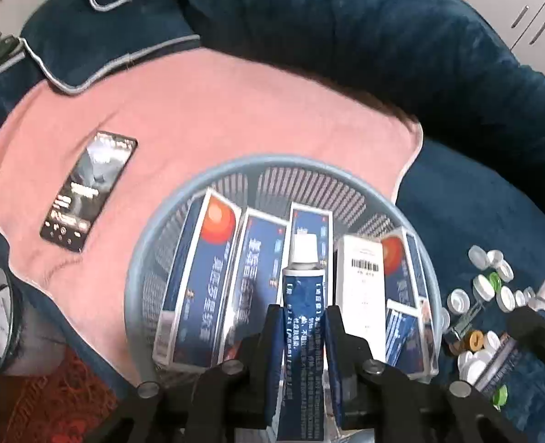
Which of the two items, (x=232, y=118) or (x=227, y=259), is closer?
(x=227, y=259)

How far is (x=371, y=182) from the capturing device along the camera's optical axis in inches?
14.40

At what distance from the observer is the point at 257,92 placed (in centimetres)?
42.9

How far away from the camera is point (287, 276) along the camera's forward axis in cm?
11.1

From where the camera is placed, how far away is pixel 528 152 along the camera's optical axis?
39.6 cm

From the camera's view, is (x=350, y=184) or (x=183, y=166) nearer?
(x=350, y=184)

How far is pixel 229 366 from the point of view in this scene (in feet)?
0.247

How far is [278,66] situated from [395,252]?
0.453 metres

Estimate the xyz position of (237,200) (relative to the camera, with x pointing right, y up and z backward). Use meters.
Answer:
(-0.032, 0.019, -0.258)

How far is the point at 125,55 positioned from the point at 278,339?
492 mm

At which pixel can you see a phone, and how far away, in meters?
(88, 189), 0.273 meters

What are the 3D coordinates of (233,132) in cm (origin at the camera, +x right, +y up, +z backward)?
(-5.4, 11.8, -36.2)

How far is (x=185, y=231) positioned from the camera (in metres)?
0.194

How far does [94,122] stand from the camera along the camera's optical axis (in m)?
0.314

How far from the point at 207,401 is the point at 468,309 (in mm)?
345

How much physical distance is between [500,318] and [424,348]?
24.4 cm

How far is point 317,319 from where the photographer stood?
0.106m

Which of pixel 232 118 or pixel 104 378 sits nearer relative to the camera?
pixel 104 378
